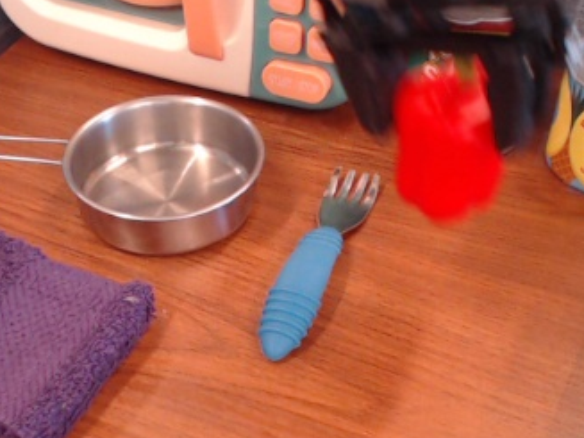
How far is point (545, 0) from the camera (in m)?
0.367
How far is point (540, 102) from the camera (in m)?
0.416
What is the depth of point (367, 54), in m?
0.420
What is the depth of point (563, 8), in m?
0.365
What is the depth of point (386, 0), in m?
0.393
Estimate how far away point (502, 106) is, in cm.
39.6
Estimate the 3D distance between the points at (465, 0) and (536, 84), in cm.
4.0
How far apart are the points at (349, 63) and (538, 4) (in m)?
0.080
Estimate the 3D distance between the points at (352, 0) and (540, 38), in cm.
7.7
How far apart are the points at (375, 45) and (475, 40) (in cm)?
4.3
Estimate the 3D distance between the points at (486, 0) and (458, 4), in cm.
1.0
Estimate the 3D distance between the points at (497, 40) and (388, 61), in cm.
5.6
